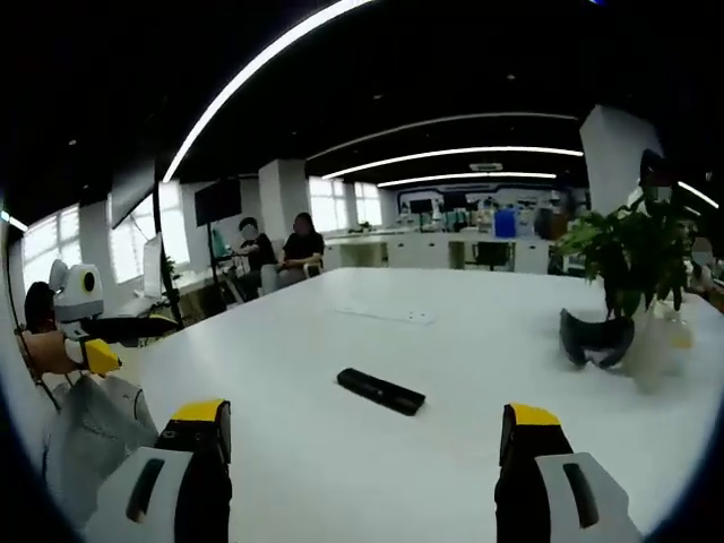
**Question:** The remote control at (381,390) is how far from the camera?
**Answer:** roughly 1ft

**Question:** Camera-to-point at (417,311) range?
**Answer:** roughly 2ft

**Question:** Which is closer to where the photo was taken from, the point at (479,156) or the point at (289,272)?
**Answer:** the point at (289,272)

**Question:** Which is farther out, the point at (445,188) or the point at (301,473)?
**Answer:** the point at (445,188)

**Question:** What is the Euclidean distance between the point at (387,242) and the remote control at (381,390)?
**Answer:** roughly 8ft

